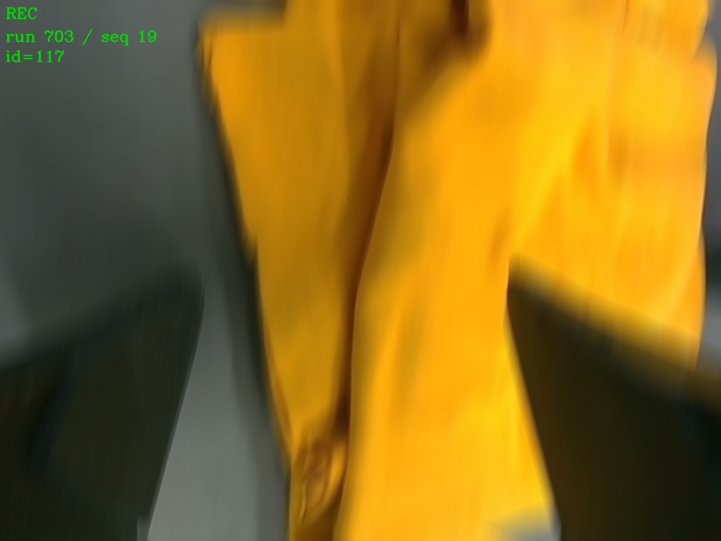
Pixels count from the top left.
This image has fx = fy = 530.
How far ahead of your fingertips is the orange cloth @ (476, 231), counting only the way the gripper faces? 2 centimetres
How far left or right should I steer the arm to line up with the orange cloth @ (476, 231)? right 4 centimetres
